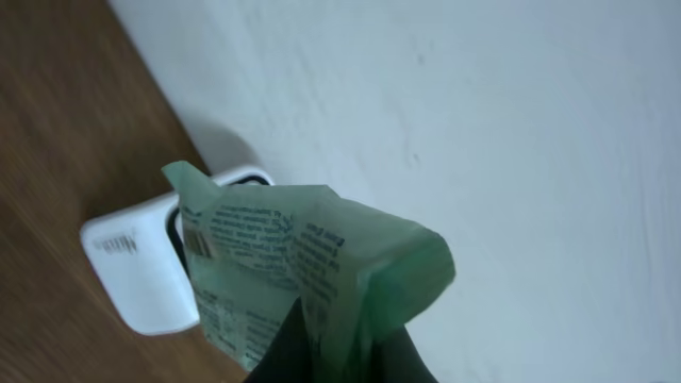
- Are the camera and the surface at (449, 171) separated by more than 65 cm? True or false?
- False
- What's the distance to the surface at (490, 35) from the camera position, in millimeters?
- 211 mm.
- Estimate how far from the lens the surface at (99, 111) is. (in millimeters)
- Its depth is about 268 mm.
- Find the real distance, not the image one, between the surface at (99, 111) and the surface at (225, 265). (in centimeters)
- I get 23.2 cm.
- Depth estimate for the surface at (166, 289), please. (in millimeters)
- Estimated at 233 mm.
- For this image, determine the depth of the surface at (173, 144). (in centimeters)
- Somewhere near 31.9 cm.
